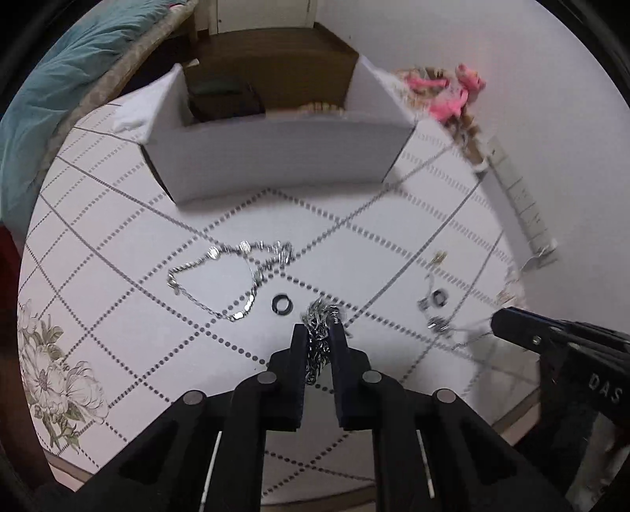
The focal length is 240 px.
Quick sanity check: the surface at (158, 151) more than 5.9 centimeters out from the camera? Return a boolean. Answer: true
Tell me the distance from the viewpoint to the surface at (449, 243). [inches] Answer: approx. 7.6 inches
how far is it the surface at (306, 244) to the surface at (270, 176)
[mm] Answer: approx. 58 millimeters
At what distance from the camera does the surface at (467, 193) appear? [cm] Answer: approx. 22.1 centimeters
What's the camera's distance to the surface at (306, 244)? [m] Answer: approx. 0.171 meters
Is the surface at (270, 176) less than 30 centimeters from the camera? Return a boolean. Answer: true
